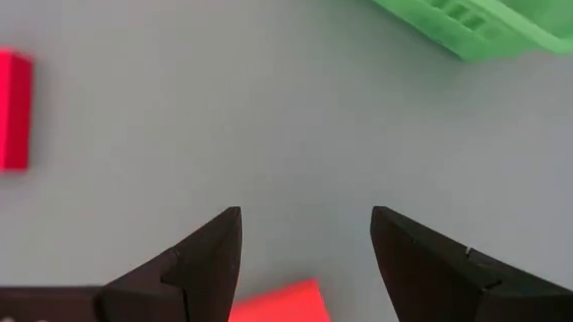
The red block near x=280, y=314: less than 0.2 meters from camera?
yep
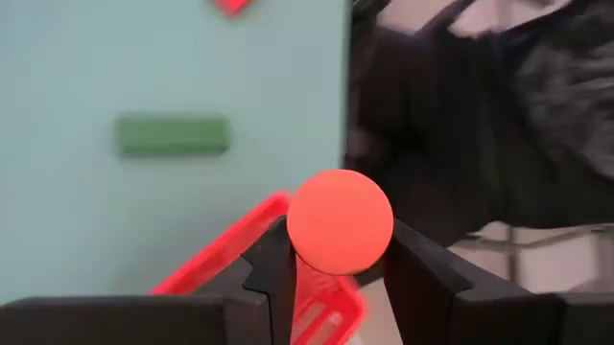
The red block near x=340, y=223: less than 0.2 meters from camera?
yep
